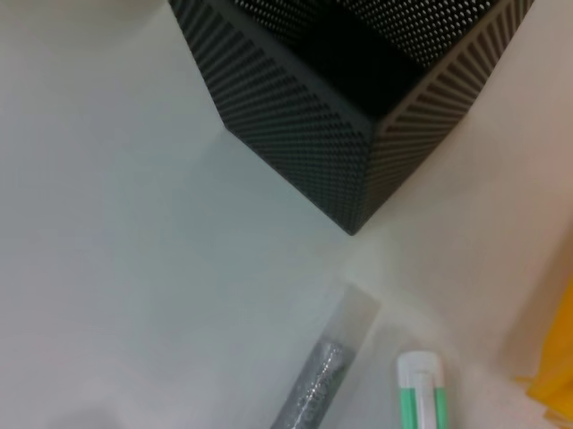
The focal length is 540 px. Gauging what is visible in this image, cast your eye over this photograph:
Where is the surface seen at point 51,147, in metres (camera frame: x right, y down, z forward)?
(-0.099, -0.028, 0.225)

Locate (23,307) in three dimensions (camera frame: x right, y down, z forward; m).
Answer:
(-0.103, 0.035, 0.210)

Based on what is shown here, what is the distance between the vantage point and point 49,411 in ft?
0.659

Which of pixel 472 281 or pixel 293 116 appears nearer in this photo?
pixel 293 116

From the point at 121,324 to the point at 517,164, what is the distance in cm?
16.4

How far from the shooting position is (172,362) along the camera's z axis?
203 millimetres

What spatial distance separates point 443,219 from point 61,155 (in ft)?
0.512

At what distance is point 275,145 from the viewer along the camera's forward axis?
0.591 ft

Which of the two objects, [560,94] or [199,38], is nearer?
[199,38]

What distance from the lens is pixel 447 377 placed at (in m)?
0.196

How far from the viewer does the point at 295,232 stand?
21.1 centimetres

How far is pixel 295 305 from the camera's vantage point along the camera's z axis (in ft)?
0.673

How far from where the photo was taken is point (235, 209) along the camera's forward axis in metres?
0.215

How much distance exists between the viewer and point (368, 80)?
0.723 ft

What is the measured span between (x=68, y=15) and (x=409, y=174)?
0.163 m

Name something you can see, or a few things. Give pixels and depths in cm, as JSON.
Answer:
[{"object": "knife", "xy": [420, 394], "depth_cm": 19.4}, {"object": "glue stick", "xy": [333, 365], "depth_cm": 19.1}, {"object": "pen holder", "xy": [348, 115], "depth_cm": 11.0}]

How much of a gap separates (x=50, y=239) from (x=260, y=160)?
3.48 inches
